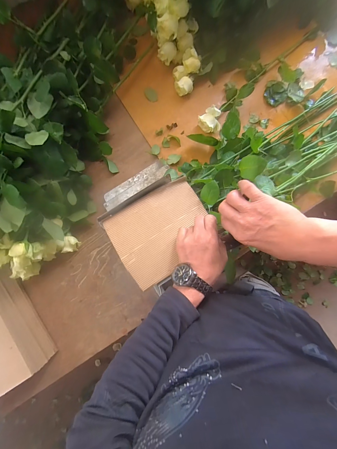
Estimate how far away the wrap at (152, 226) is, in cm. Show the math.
Edge pixels: (119, 257), (202, 205)
Actual span ≈ 21.3 cm
Span in the image = √((202 − 119)² + (257 − 205)²) = 98 px
Focal length ≈ 200 px
Distance = focal length × actual span / span in the image = 200 × 21.3 / 98 = 43.5 cm
